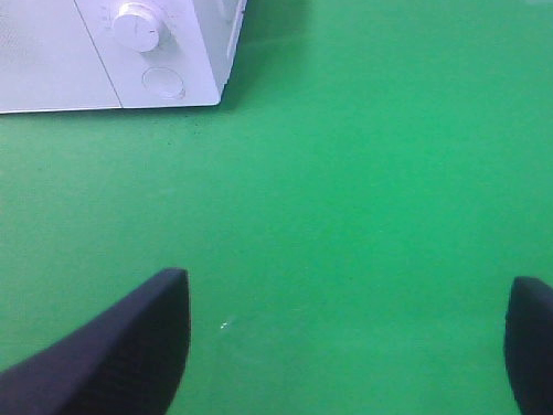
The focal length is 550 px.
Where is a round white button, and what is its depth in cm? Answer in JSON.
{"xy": [138, 30], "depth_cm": 43.8}
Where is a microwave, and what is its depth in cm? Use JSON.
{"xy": [121, 13], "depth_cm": 43.0}
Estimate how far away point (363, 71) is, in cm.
57.1
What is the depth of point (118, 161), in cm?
49.9
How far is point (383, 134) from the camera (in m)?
0.51
